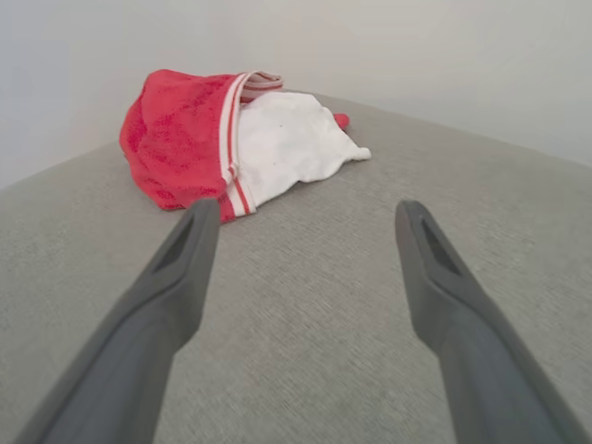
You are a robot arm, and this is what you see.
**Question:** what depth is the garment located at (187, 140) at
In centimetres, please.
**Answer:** Around 36.9 centimetres.

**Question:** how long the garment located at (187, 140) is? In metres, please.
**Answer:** Looks like 0.215 metres.

